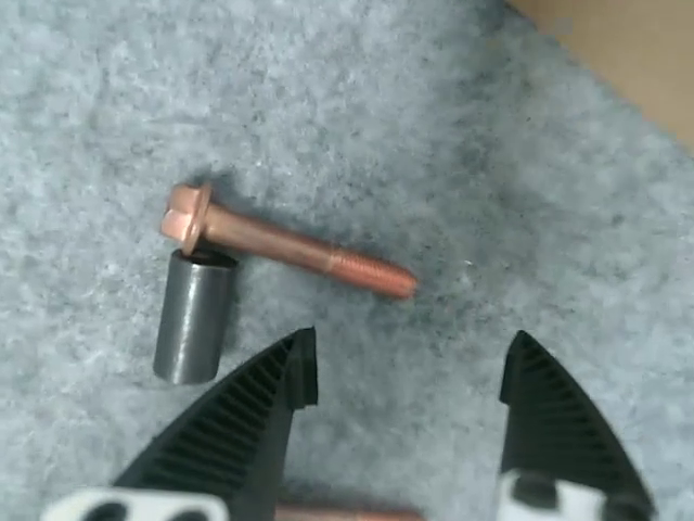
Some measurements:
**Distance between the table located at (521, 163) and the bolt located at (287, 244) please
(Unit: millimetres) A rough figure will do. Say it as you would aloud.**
Eighty millimetres

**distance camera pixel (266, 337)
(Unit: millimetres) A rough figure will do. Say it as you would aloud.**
One hundred fifty-two millimetres

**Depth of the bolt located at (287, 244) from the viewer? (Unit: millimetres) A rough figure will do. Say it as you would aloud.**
One hundred thirty-six millimetres

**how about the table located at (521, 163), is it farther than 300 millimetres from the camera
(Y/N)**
N

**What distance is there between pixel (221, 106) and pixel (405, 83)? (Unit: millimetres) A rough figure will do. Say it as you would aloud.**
Fifty-three millimetres

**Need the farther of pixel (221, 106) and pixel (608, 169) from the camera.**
Pixel (608, 169)

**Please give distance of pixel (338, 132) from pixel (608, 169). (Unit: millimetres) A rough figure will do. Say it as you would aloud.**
Ninety-two millimetres

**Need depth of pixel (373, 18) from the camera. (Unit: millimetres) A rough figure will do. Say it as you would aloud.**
One hundred thirty-eight millimetres

